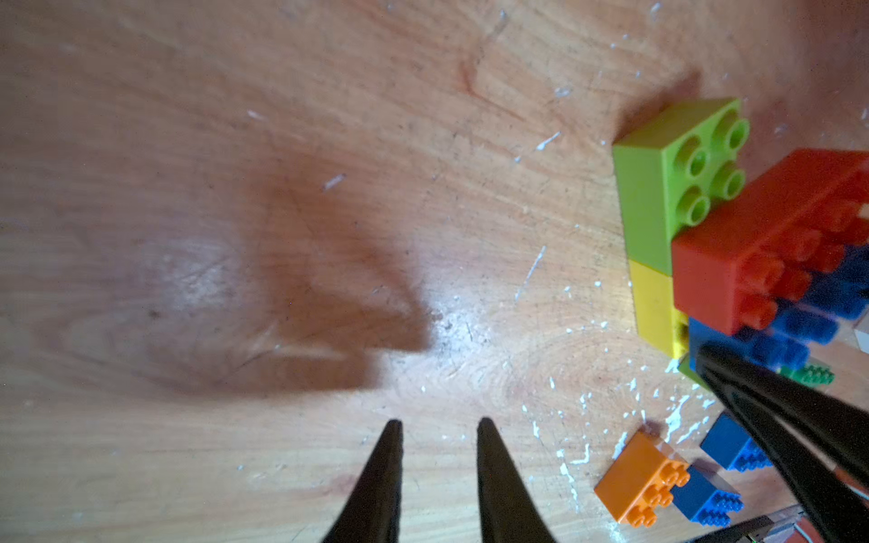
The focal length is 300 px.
the depth move for the orange brick at (635, 487) to reach the lime brick at (677, 172), relative to the camera, is closer
Compared with the yellow brick at (662, 323), the jaws are further to the left in the image.
In image terms, to be aligned with the gripper, the orange brick at (635, 487) must travel to the left.
